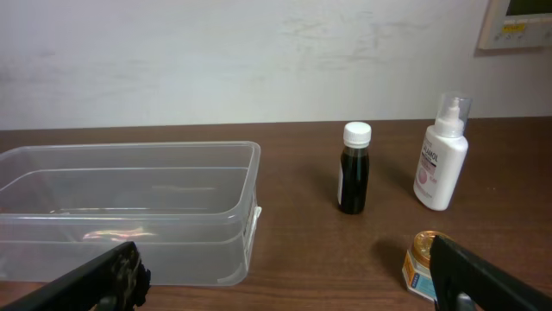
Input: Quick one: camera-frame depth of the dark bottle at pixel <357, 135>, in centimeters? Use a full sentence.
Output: The dark bottle at pixel <357, 135> has a depth from the camera of 30.8 centimeters.
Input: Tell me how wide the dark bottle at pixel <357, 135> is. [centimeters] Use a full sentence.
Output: For the dark bottle at pixel <357, 135>, the width is 3.3 centimeters.
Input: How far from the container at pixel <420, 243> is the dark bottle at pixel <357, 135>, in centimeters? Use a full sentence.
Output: As the crow flies, the dark bottle at pixel <357, 135> to the container at pixel <420, 243> is 12.3 centimeters.
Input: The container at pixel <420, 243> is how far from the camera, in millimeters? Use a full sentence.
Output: Along the camera's viewing axis, the container at pixel <420, 243> is 247 millimeters out.
